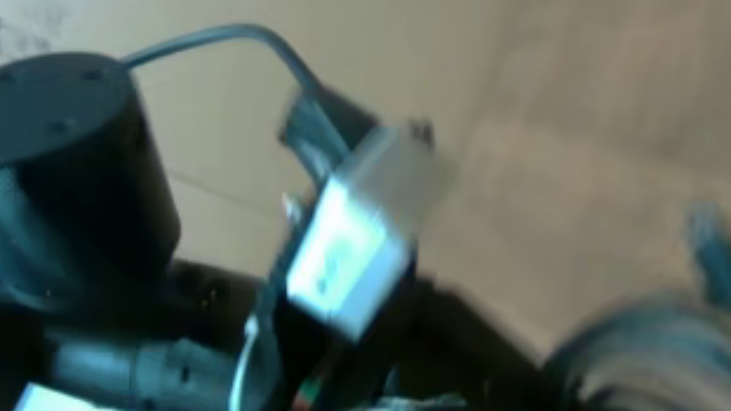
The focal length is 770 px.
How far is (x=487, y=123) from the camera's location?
3.127ft

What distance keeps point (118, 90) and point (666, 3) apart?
518 millimetres

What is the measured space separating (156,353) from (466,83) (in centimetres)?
83.5

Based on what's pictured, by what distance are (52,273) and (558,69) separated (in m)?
0.653

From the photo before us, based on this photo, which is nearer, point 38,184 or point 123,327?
point 38,184

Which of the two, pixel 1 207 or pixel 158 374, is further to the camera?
pixel 158 374

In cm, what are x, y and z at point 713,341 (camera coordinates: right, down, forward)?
(9.1, 3.6, 19.3)

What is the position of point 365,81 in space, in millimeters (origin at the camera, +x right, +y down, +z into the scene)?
(2, -168, 1021)

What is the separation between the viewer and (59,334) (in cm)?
25.9

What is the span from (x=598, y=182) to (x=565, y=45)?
0.229 metres

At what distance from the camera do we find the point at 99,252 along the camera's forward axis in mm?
225

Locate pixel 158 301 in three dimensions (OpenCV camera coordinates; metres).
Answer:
(-0.066, 0.031, 0.254)

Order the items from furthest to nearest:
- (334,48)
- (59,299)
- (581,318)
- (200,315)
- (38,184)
(334,48)
(581,318)
(200,315)
(59,299)
(38,184)

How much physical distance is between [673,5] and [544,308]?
10.65 inches

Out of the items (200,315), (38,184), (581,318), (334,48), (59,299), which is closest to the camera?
(38,184)

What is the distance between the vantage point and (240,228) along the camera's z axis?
1.041 metres

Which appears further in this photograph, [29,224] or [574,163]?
[574,163]

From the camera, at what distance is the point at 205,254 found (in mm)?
1042

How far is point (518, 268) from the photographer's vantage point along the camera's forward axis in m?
0.706

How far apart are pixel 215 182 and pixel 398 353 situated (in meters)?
0.833

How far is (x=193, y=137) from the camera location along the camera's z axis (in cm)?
101.8

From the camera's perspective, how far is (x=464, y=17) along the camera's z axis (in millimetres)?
1016

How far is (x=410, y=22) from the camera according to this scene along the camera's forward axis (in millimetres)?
1012
